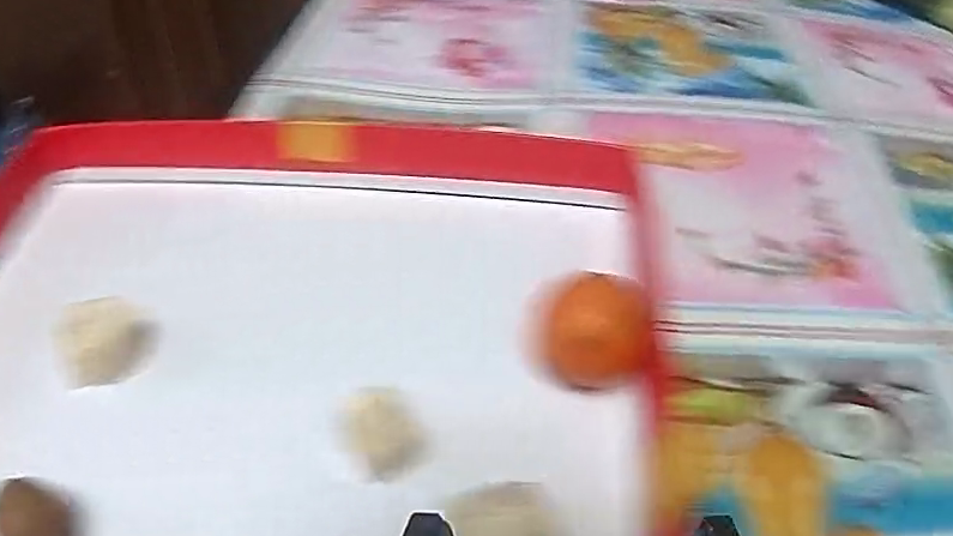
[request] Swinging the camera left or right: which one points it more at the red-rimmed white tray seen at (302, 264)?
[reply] Left.
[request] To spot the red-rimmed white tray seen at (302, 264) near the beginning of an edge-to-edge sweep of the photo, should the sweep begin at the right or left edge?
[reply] Left.
